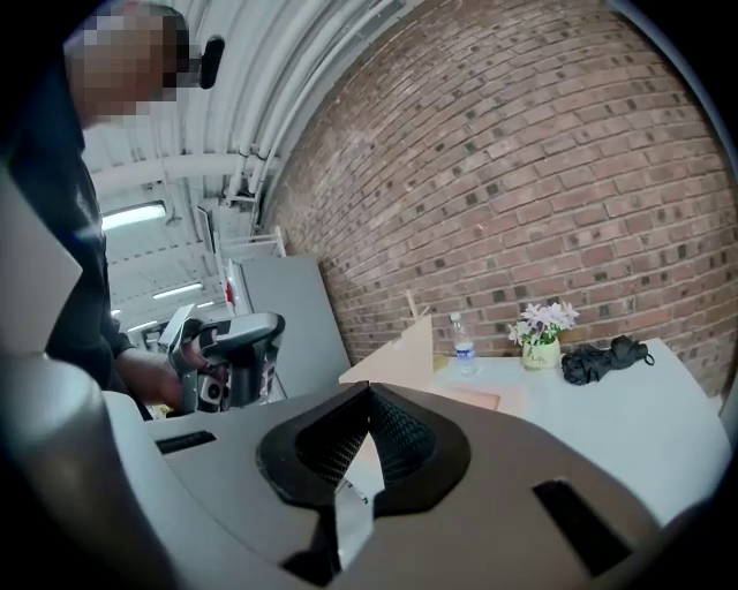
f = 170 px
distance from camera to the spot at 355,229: 37.0 in
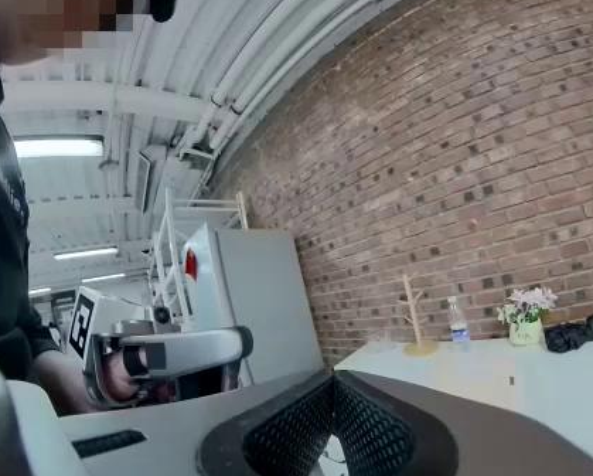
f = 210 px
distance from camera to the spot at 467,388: 15.2 in
